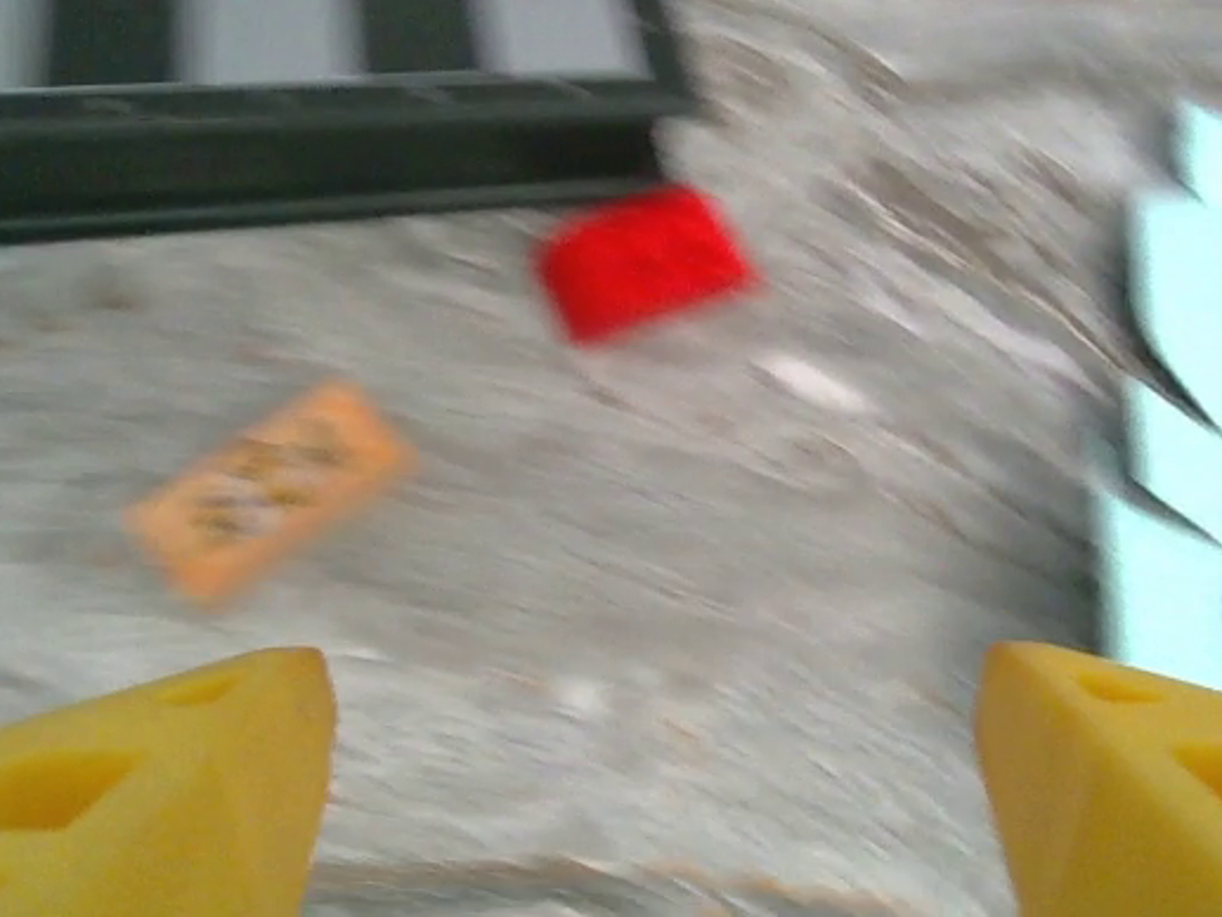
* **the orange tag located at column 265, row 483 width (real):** 3 centimetres.
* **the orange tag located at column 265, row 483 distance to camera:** 22 centimetres.
